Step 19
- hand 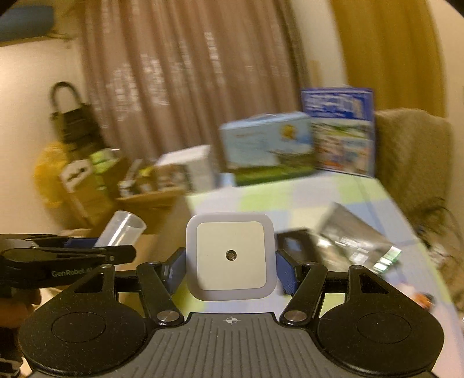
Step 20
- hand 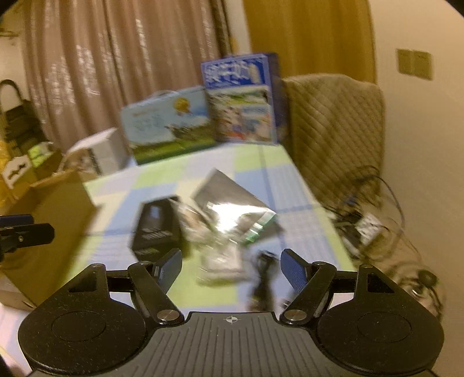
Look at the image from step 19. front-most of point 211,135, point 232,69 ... Point 232,69.
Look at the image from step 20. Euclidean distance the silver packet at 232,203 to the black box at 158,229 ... 130 millimeters.
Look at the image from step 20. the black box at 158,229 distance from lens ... 335 millimeters.
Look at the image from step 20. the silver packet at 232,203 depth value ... 362 millimeters.
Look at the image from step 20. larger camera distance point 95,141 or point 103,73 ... Point 103,73.
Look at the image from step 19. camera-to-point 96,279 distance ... 73 millimeters.
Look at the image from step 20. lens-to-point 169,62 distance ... 1287 millimeters.
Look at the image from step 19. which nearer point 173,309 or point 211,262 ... Point 173,309.
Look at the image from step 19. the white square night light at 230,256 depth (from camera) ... 121 millimeters.
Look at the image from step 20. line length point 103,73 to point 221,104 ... 1309 millimeters.
